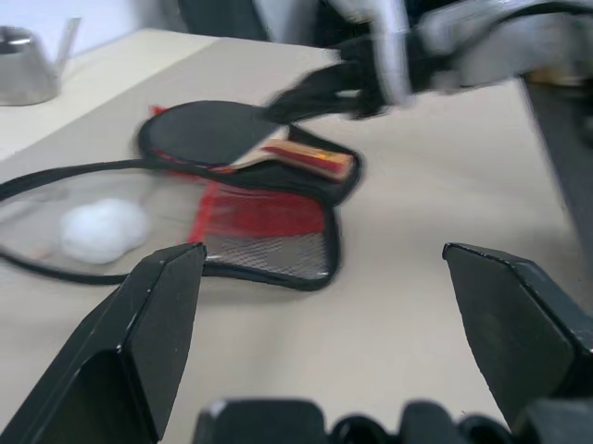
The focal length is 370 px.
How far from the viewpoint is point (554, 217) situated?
34.5 cm

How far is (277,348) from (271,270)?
59mm

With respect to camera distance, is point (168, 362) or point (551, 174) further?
point (551, 174)

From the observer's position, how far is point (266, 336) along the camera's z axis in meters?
0.245

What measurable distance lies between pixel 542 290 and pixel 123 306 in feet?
0.248

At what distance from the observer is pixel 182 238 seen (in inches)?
12.55

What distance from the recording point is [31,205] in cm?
34.1

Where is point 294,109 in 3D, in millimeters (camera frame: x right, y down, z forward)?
(-3, -92, 297)

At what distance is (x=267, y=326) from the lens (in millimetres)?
250

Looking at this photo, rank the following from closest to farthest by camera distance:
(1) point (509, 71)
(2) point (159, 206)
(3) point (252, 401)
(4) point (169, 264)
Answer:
(3) point (252, 401)
(4) point (169, 264)
(1) point (509, 71)
(2) point (159, 206)

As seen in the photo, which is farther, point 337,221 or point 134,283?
point 337,221

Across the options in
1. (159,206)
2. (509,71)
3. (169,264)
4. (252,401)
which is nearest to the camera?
(252,401)

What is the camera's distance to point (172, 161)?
37.5 centimetres

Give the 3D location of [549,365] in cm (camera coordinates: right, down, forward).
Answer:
(4.3, 2.4, 6.2)

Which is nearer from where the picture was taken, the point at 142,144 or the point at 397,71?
the point at 397,71

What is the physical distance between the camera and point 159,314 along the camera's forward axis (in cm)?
7.0

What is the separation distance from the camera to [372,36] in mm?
270

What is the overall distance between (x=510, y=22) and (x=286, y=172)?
221mm

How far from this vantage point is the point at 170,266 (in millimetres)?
78

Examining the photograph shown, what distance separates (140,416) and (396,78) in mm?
267

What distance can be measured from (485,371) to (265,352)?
17.2cm

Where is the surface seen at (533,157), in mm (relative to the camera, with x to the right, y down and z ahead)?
(274, -76, 426)

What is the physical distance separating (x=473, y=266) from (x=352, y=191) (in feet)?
0.944
